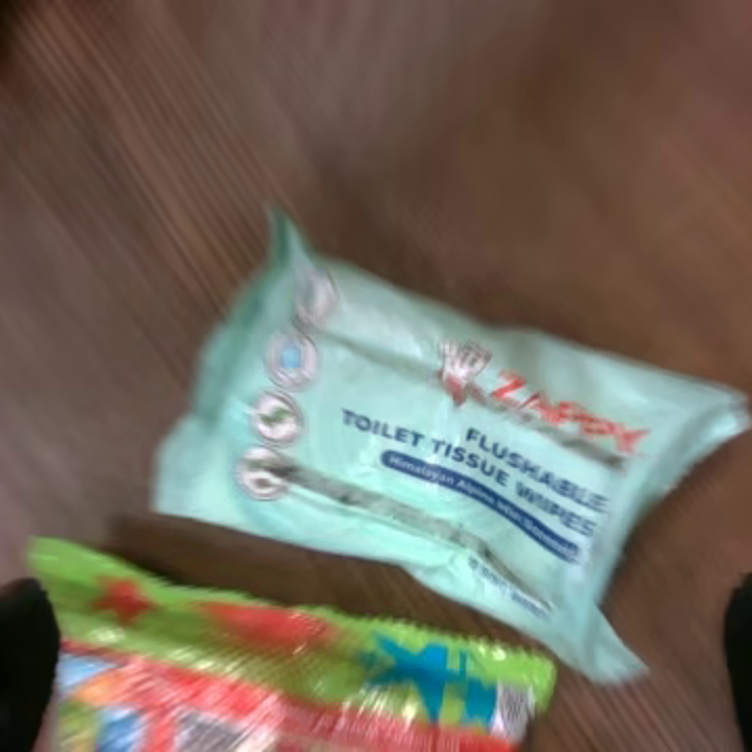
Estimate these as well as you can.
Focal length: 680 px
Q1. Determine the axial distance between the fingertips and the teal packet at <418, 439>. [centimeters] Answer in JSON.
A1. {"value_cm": 7.0}

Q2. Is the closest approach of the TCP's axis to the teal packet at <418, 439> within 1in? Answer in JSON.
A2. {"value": true}

